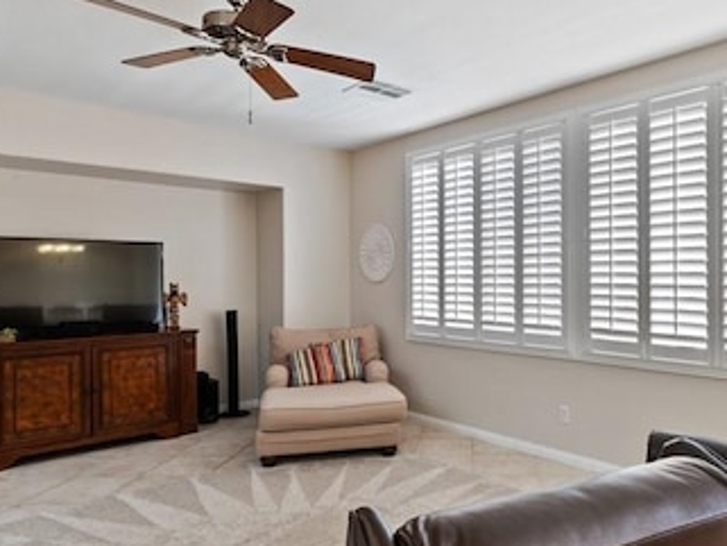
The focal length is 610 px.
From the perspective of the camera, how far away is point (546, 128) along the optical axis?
412 cm

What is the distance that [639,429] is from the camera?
139 inches

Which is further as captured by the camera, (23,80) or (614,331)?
(23,80)

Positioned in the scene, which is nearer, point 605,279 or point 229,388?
point 605,279

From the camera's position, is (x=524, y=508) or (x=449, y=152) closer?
(x=524, y=508)

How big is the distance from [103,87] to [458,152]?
249 cm

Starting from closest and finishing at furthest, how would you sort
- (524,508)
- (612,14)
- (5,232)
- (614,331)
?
(524,508) → (612,14) → (614,331) → (5,232)

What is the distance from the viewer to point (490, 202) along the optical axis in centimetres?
458

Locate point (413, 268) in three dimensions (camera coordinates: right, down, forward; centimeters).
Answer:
(47, -4, 536)

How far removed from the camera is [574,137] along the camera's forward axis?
392 cm

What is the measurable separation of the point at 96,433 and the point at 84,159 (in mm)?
1982

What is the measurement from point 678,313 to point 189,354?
148 inches

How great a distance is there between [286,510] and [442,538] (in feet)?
9.53

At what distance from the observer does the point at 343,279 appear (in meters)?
6.17

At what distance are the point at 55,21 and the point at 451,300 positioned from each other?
3.08m

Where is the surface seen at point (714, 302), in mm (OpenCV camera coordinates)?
(1924, 162, 3066)

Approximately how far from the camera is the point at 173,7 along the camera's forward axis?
120 inches

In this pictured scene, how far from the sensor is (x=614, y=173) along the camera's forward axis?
3.64 metres

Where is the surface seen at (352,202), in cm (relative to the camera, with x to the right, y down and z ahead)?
(-5, -68, 616)

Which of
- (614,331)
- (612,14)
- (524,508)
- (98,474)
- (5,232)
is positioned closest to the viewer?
(524,508)

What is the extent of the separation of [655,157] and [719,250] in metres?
0.69

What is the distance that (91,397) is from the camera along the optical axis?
487cm

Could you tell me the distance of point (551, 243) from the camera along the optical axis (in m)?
4.07
